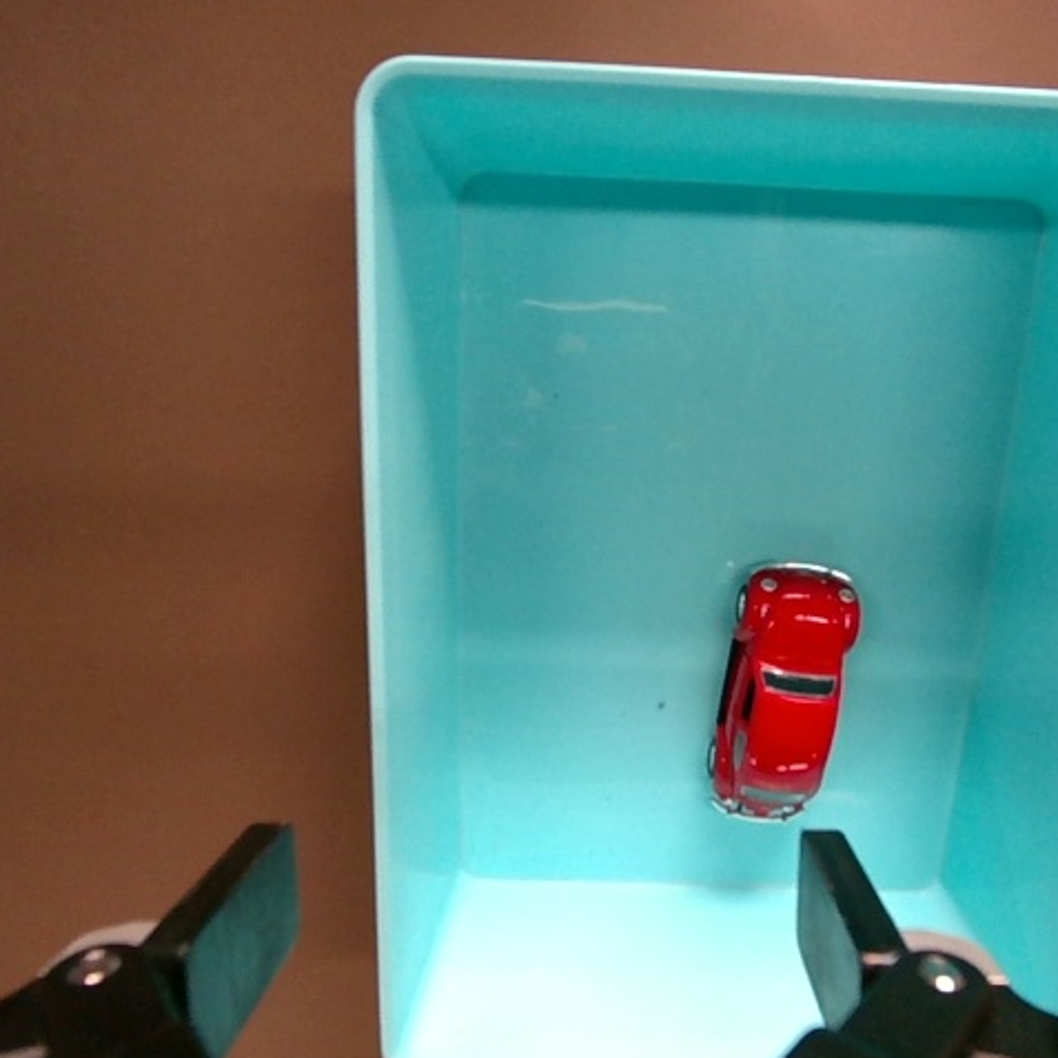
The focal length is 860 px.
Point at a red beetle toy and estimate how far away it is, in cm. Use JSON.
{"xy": [799, 611], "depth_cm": 33.1}
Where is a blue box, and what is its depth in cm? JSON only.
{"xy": [702, 327], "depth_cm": 33.6}
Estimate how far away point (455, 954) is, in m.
0.346
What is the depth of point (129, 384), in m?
0.340
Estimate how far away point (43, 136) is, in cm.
31.9
